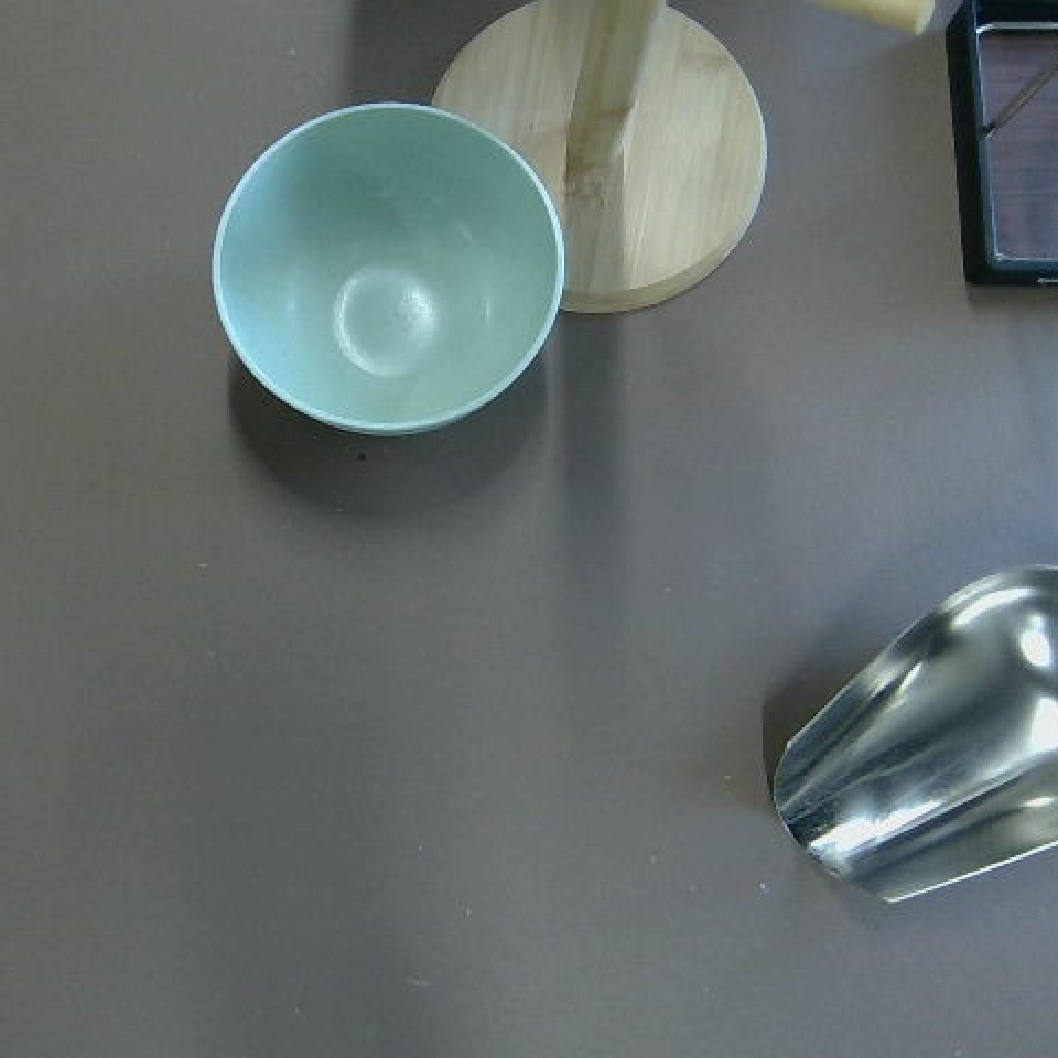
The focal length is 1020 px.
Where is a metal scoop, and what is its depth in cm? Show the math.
Position in the image: (964, 754)
Opposite edges: (920, 620), (1009, 860)
Span in pixels = sqrt((1009 - 920)^2 + (860 - 620)^2) = 256 px
True span ≈ 9.2 cm
Depth = focal length * true span / span in pixels = 1020 * 9.2 / 256 = 36.7 cm
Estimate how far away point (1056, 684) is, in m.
0.383
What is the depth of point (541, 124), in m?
0.452
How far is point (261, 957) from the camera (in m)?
0.397
